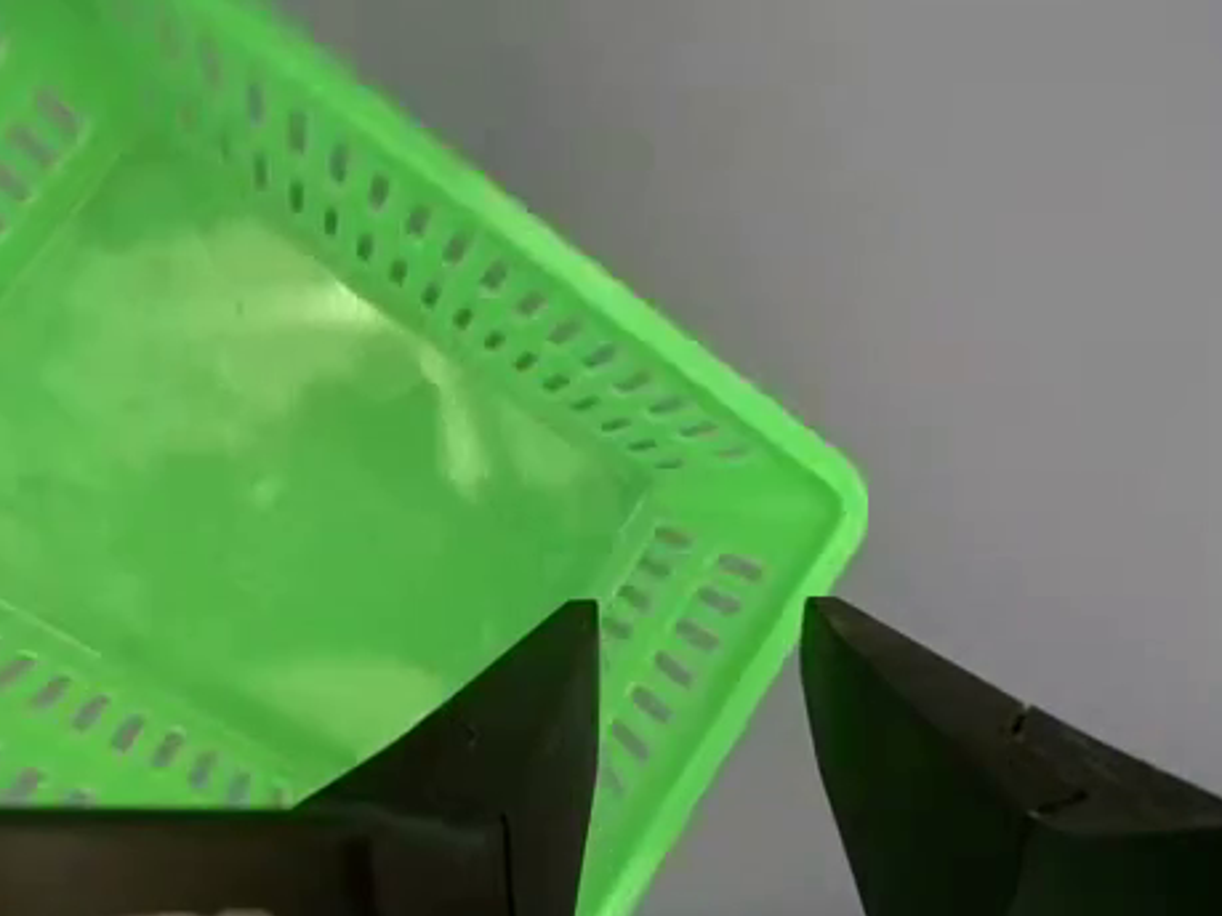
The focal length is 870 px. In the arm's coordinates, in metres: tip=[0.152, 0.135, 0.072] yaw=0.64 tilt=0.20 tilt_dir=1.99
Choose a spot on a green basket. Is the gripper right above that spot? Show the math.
Green basket: pixel (230, 422)
Going straight down, the gripper lands at: (666, 552)
Error right in the picture ≈ -0.080 m
Error up in the picture ≈ 0.022 m
Picture right, in the arm's axes = (cos(yaw), sin(yaw)) = (cos(0.64), sin(0.64)) = (0.802, 0.597)
Picture up, in the arm's axes = (-sin(yaw), cos(yaw)) = (-0.597, 0.802)
Move = error right · picture right + error up · picture up = -0.080 · (0.802, 0.597) + 0.022 · (-0.597, 0.802) = (-0.077, -0.030) m
Target = tip + move = (0.152, 0.135) + (-0.077, -0.030) = (0.075, 0.105) m
Distance to move = √((-0.077)² + (-0.030)²) = 0.083 m
Lined up (within 0.02 m)? 0.083 ≥ 0.02, so no
